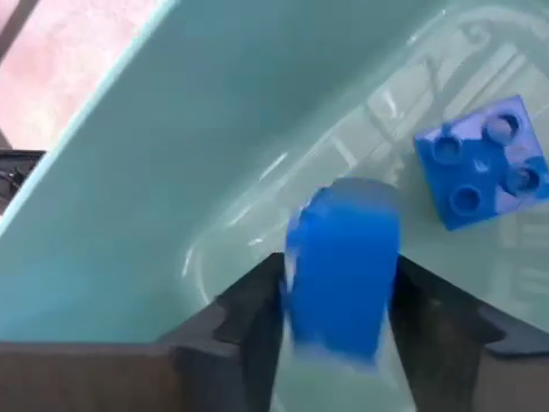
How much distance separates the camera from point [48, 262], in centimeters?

About 12 centimeters

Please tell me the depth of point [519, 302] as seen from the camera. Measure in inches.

About 5 inches

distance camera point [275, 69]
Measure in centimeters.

About 11 centimeters

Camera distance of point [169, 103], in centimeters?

About 10 centimeters

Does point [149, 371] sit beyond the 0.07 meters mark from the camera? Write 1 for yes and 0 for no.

0

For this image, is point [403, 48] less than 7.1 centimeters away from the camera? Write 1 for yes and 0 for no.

0

